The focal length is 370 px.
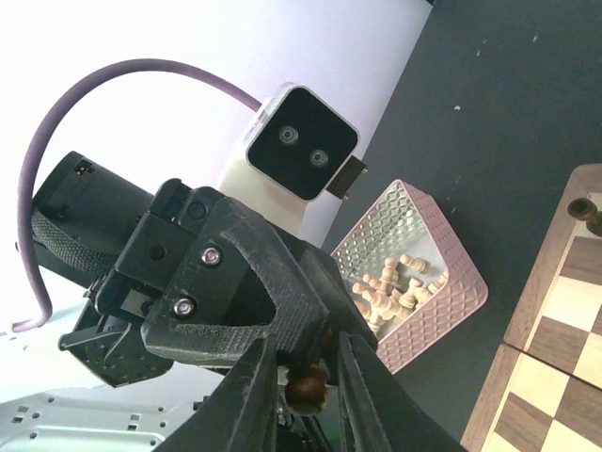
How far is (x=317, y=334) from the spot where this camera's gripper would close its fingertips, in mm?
7

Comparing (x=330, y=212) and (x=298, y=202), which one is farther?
(x=330, y=212)

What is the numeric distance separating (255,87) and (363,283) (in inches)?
15.84

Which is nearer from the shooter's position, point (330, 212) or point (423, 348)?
point (423, 348)

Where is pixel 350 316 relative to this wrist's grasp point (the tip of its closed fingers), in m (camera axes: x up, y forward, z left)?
(0.006, 0.015, -0.013)

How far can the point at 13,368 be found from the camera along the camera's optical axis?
0.280 meters

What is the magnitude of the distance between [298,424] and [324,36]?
0.646 metres

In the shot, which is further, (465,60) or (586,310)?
(465,60)

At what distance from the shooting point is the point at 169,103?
0.624 meters

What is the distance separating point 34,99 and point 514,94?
667mm

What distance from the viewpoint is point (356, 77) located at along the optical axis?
710mm

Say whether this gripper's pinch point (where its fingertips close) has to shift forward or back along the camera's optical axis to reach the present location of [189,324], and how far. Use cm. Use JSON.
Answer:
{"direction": "forward", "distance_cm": 3.4}

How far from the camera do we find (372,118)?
2.412ft

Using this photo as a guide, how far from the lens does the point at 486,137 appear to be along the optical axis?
40.3 cm

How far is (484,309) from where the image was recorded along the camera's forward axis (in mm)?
322

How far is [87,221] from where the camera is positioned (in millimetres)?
191

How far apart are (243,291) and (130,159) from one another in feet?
1.857

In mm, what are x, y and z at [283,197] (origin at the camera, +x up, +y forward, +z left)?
(14, 175, 6)

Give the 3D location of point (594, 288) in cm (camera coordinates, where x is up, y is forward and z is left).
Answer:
(-3.9, 23.0, -18.8)

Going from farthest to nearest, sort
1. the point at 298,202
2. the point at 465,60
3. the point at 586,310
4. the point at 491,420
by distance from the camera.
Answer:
the point at 465,60 → the point at 491,420 → the point at 586,310 → the point at 298,202

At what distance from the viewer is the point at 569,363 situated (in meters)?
0.226

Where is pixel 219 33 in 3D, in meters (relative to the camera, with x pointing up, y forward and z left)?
(0.331, 0.625, 0.133)

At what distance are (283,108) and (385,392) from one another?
124 mm

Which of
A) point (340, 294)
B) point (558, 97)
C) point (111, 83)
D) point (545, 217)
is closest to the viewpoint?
point (340, 294)

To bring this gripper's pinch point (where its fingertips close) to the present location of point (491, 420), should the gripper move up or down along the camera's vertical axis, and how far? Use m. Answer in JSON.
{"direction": "down", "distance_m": 0.102}

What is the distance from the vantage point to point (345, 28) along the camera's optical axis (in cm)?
68.5

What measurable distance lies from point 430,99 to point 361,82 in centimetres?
21.3
